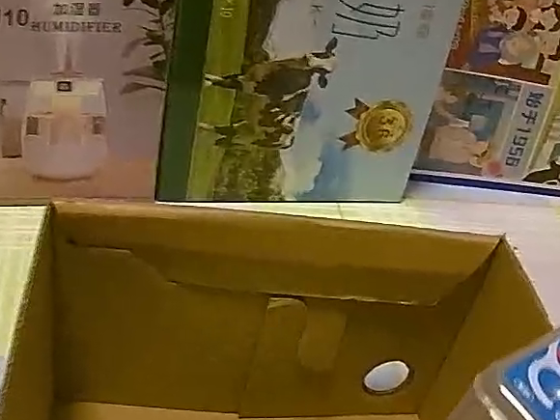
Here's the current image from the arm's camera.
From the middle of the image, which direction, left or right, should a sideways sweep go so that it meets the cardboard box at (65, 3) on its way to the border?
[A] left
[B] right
A
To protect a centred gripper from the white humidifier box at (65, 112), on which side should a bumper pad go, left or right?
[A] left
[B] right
A
